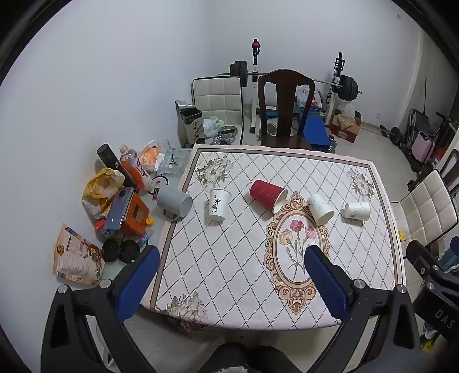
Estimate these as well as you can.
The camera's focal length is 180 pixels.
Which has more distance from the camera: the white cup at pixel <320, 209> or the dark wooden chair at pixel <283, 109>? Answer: The dark wooden chair.
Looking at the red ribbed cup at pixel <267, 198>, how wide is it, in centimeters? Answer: 7.4 centimeters.
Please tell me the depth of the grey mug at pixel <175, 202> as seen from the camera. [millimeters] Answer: 550 millimeters.
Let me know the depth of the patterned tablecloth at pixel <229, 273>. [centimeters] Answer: 48.4 centimeters.
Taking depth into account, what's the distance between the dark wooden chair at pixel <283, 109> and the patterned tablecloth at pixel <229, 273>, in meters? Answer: 1.181 meters.
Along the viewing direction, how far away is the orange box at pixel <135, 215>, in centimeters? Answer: 52.9 centimeters.
